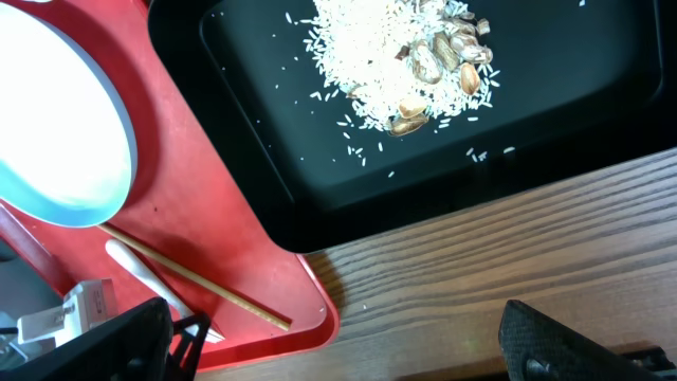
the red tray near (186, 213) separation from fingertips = 250 millimeters.
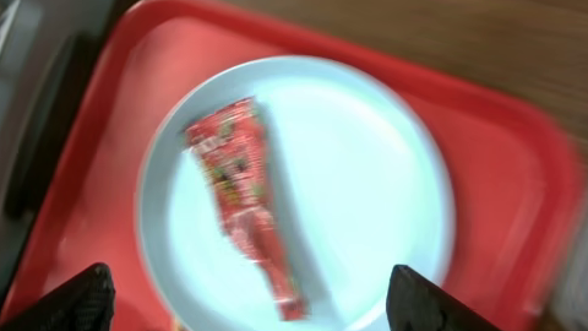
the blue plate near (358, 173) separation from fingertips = 157 millimeters.
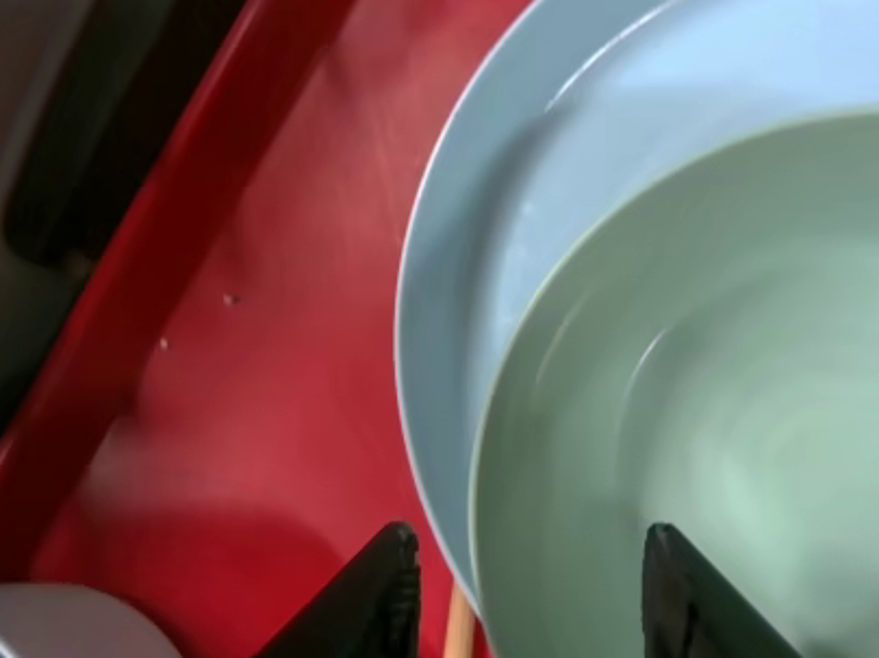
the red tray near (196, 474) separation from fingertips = 120 millimeters.
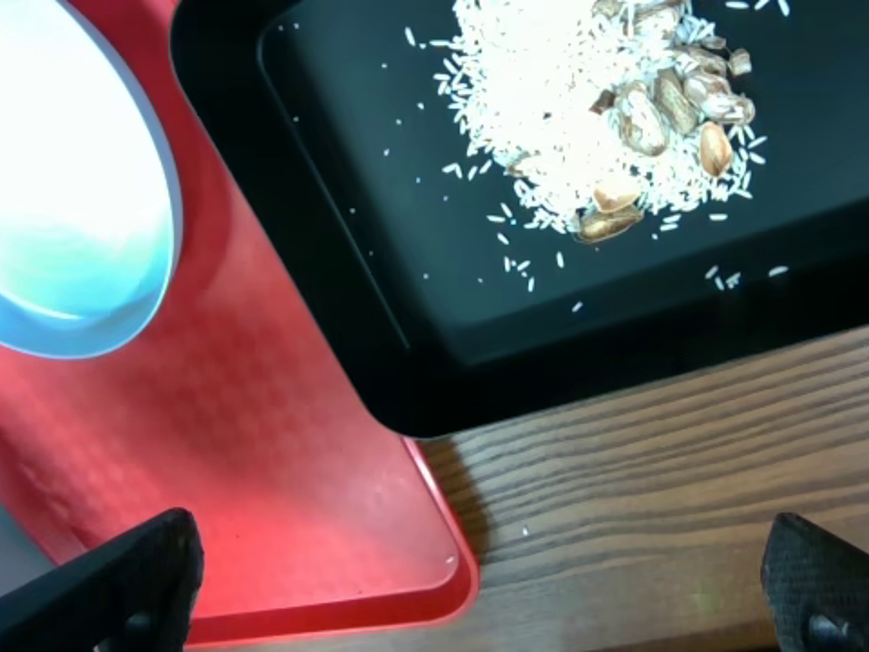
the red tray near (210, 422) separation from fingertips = 276 millimeters.
